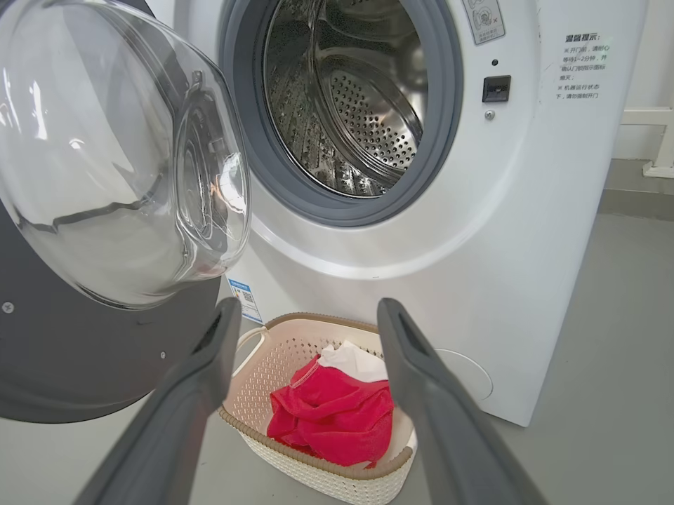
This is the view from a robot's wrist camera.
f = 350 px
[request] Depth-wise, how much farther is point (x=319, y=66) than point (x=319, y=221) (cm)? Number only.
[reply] 28.7
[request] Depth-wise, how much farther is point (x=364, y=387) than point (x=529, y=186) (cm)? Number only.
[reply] 11.1
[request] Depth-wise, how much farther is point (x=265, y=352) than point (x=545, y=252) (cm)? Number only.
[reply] 21.5
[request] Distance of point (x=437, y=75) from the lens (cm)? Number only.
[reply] 37.5
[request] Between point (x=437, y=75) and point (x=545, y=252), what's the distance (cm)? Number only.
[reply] 21.5
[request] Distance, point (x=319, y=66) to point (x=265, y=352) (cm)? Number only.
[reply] 66.9
